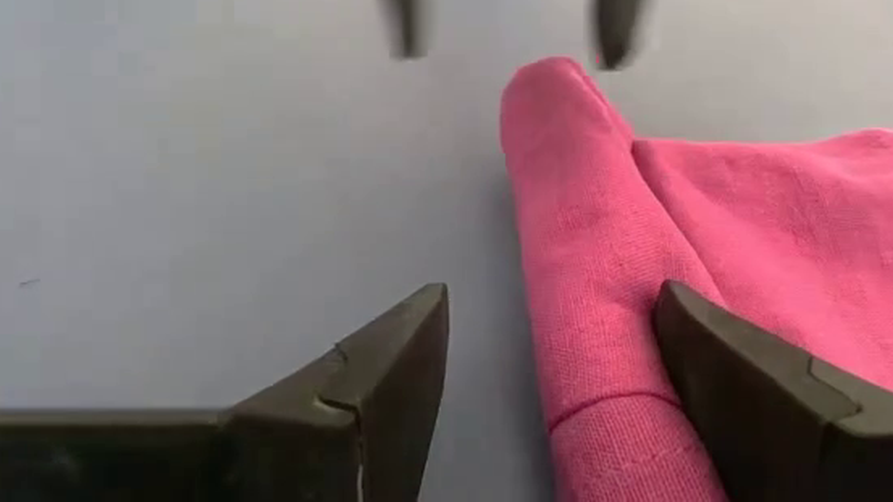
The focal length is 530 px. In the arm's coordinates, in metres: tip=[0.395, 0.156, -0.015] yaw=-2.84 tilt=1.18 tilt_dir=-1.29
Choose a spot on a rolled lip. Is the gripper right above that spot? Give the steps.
Rolled lip: pixel (595, 276)
Spot straight below the gripper: (558, 302)
Offset right in the picture ≈ 0.007 m
Offset up in the picture ≈ 0.003 m
Picture right, in the arm's axes = (cos(yaw), sin(yaw)) = (cos(-2.84), sin(-2.84)) = (-0.955, -0.297)
Picture up, in the arm's axes = (-sin(yaw), cos(yaw)) = (0.297, -0.955)
Move = offset right × picture right + offset up × picture up = 0.007 × (-0.955, -0.297) + 0.003 × (0.297, -0.955) = (-0.006, -0.005) m
Target = tip + move = (0.395, 0.156) + (-0.006, -0.005) = (0.389, 0.151) m
Length of the move = √((-0.006)² + (-0.005)²) = 0.008 m
Lined up (within 0.02 m)? 0.008 < 0.02, so yes
